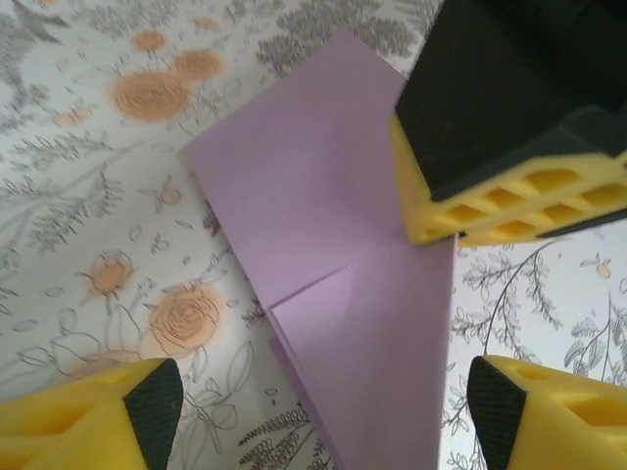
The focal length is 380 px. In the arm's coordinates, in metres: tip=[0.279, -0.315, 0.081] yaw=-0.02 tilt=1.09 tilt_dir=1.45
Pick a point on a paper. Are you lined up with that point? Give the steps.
Paper: pixel (301, 191)
Where the gripper would land if it went straight down: (295, 422)
Gap right in the picture ~ -0.004 m
Gap up in the picture ~ 0.088 m
Picture right, in the arm's axes = (cos(yaw), sin(yaw)) = (cos(-0.02), sin(-0.02)) = (1.000, -0.020)
Picture up, in the arm's axes = (-sin(yaw), cos(yaw)) = (0.020, 1.000)
Move = gap right * picture right + gap up * picture up = -0.004 * (1.000, -0.020) + 0.088 * (0.020, 1.000) = (-0.002, 0.088) m
New position = tip + move = (0.279, -0.315) + (-0.002, 0.088) = (0.277, -0.227) m
Length of the move = sqrt((-0.002)**2 + 0.088**2) = 0.088 m
Lined up (within 0.02 m)? 0.088 >= 0.02, so no
